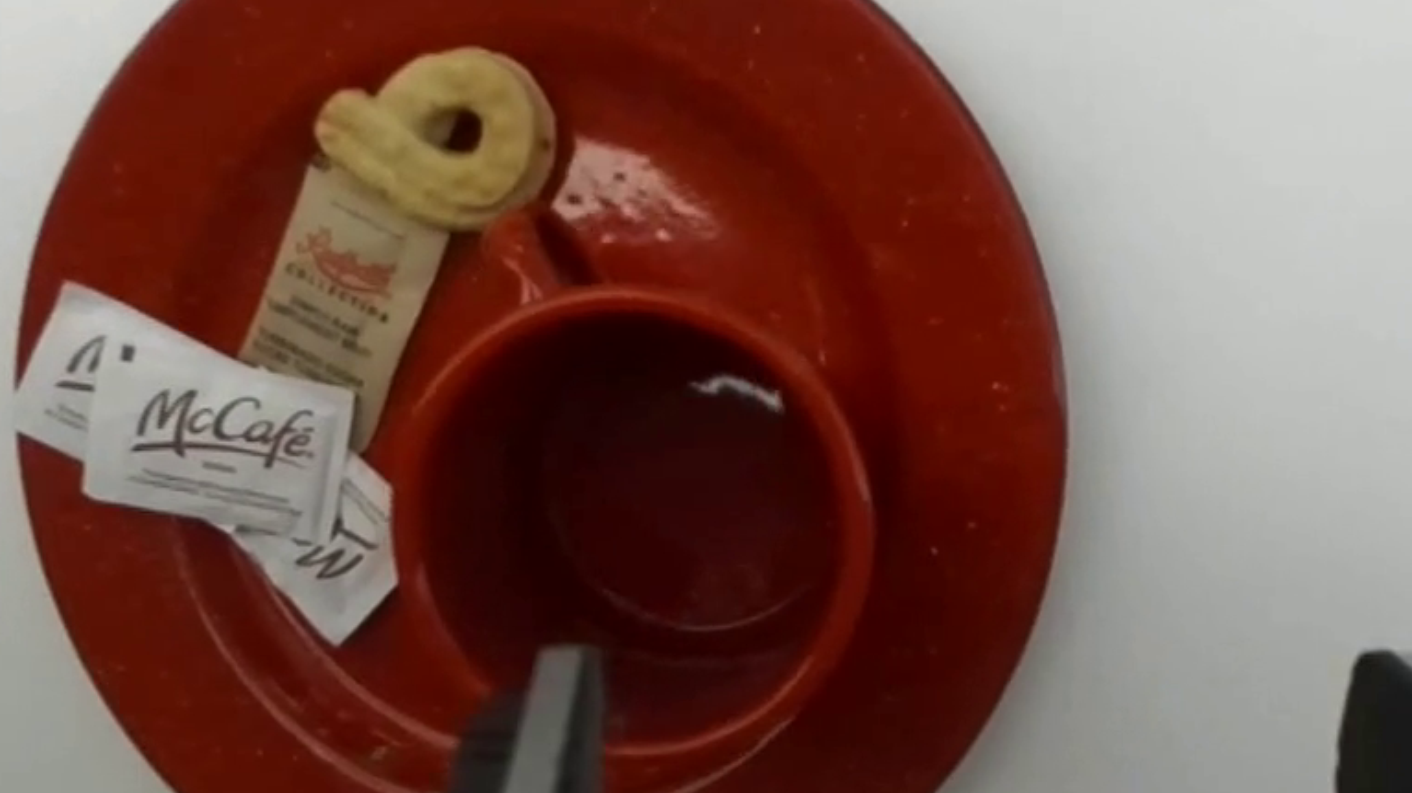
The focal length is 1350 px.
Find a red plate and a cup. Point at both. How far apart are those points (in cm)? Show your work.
Red plate: pixel (787, 186), depth ≈ 30.8 cm
Cup: pixel (630, 517), depth ≈ 33.2 cm
Difference across the image ≈ 8.4 cm
Depth difference = 33.2 − 30.8 = 2.4 cm
Straight-line distance = √(difference across the image² + depth difference²) = √(8.4² + 2.4²) = 8.7 cm
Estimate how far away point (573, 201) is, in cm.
32.2
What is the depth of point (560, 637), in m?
0.308
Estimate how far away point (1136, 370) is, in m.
0.302
